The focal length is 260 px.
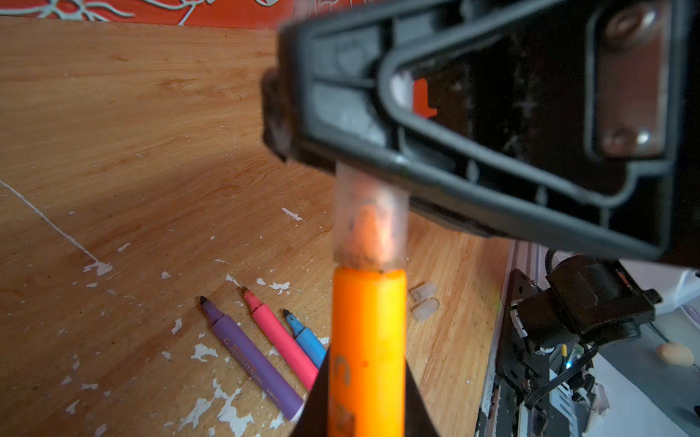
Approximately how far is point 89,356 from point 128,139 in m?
0.214

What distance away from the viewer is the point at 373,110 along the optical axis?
39 millimetres

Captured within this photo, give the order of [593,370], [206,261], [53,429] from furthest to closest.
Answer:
[593,370] → [206,261] → [53,429]

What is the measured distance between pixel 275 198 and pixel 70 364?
21.0 cm

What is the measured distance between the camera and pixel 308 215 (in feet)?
1.103

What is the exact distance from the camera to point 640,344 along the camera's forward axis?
1.549ft

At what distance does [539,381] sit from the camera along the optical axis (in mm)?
322

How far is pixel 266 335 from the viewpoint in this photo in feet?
0.767

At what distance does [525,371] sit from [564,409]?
65 mm

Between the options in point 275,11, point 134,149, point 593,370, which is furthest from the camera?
point 275,11

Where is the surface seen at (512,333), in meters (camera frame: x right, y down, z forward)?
(0.223, 0.148, 0.351)

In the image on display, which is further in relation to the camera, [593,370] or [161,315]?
[593,370]

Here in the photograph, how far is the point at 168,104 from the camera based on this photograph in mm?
346

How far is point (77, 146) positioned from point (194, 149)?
101 millimetres

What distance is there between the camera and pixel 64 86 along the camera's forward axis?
30.0 cm

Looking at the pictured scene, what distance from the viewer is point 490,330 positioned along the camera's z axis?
347mm

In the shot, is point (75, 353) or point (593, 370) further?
point (593, 370)

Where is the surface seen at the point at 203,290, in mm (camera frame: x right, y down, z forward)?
(-133, 60, 239)

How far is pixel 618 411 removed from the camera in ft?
1.163

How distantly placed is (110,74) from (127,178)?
0.175m

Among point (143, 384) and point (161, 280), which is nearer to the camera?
point (143, 384)

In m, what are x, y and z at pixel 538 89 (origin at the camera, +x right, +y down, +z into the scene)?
(0.044, -0.028, 0.058)
